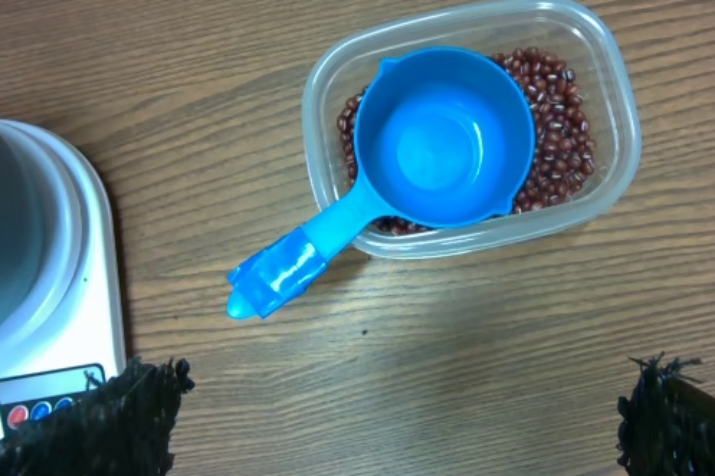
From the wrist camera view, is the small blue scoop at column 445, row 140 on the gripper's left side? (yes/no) no
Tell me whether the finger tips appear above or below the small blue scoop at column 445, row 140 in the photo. below
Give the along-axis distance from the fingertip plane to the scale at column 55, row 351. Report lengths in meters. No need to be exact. ~0.15 meters
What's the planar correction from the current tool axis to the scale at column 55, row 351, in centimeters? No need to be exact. left: 21 centimeters / down: 11 centimeters
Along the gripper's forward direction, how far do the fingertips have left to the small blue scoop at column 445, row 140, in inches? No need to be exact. ~7 inches
